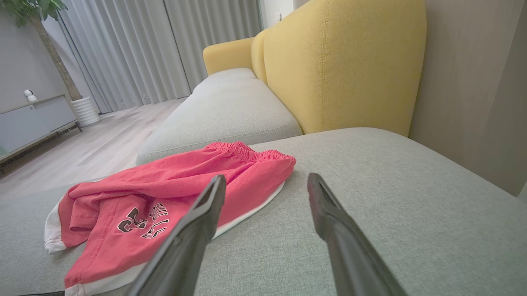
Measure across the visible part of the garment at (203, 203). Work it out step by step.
Physical span: about 31.3 cm
Edges: (48, 251), (288, 178)
Span in pixels = sqrt((288 - 48)^2 + (251 - 178)^2) = 251 px
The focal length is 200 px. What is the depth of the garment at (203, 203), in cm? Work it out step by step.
Depth = focal length * physical span / span in pixels = 200 * 31.3 / 251 = 24.9 cm
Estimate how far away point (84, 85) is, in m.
3.178
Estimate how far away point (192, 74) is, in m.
3.459
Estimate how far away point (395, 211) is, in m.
0.230
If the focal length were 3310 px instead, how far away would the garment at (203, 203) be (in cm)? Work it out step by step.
Depth = focal length * physical span / span in pixels = 3310 * 31.3 / 251 = 412.8 cm
